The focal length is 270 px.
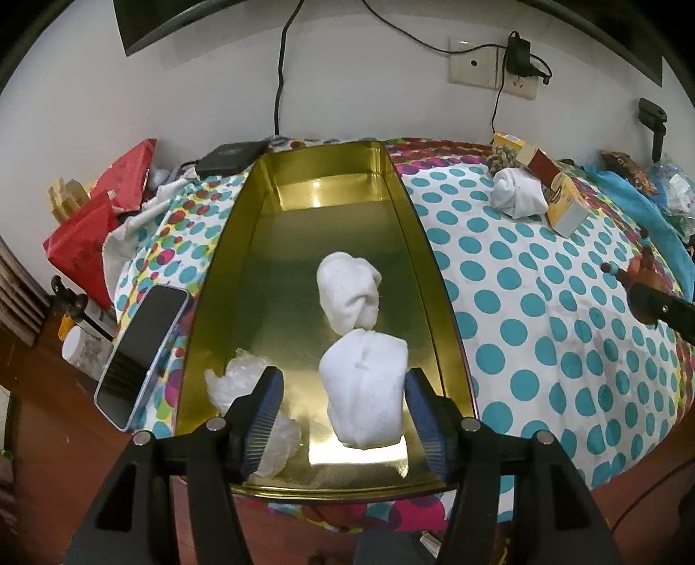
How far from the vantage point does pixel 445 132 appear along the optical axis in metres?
0.388

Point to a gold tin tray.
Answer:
(426, 278)

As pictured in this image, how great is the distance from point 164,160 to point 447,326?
65.8 cm

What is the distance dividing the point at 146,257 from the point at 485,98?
608 mm

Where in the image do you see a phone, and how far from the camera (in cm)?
(139, 352), 19.5 cm

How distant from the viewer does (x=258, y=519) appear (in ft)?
0.416

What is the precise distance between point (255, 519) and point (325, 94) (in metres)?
0.552

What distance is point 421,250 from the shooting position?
185mm

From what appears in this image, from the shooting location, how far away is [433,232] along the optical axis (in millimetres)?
255

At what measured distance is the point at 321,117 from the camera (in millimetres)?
396

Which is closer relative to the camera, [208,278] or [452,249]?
[208,278]

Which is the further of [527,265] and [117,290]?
[117,290]

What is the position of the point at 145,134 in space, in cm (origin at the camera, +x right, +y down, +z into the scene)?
(-44.7, -37.5, 38.6)

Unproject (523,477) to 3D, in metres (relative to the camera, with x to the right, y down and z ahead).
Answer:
(0.054, 0.054, 0.053)

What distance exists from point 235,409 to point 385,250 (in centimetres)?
19.6

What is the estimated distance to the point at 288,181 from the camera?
32.1cm

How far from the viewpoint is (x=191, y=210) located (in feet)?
1.082

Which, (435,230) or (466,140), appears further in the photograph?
(466,140)

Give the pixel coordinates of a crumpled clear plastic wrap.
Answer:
(243, 387)

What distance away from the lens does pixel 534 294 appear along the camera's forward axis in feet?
0.638
